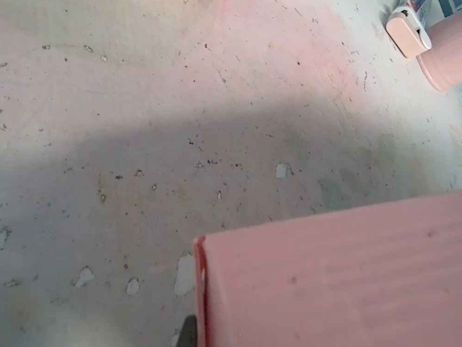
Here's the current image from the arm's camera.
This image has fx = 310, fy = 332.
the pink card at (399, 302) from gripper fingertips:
5.4 centimeters
